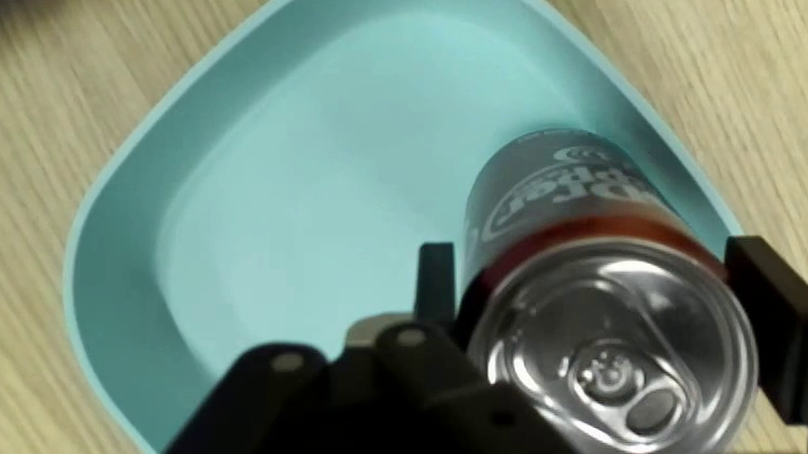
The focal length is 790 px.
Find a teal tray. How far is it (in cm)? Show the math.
Location: (271, 196)
Endpoints: (64, 277), (619, 74)
Apparent size = √((619 - 64)² + (277 - 74)²) = 591 px
True size ≈ 17.3 cm
Depth = focal length × true size / apparent size = 790 × 17.3 / 591 = 23.1 cm
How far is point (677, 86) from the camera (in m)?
0.240
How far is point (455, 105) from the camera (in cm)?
24.3
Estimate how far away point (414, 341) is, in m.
0.120
